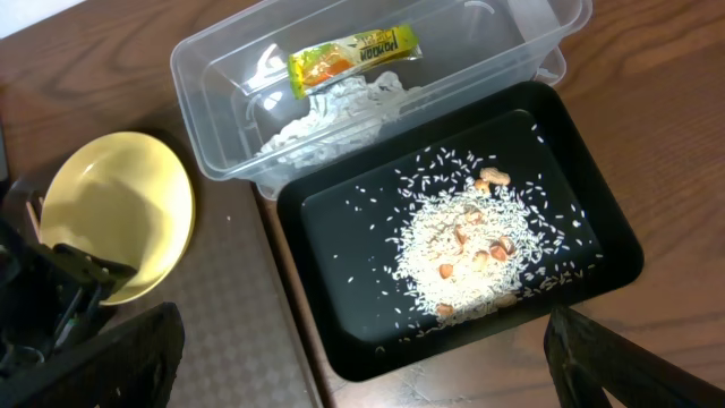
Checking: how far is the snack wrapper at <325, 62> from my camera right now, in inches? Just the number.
14.4

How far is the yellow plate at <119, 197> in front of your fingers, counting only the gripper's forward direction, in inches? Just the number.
12.1

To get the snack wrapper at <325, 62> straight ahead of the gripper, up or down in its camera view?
up

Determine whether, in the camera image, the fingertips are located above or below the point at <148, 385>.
above

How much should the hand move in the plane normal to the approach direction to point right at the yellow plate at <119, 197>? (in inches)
10.9 left and 3.8 down

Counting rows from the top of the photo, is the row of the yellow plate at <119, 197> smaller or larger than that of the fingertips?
smaller

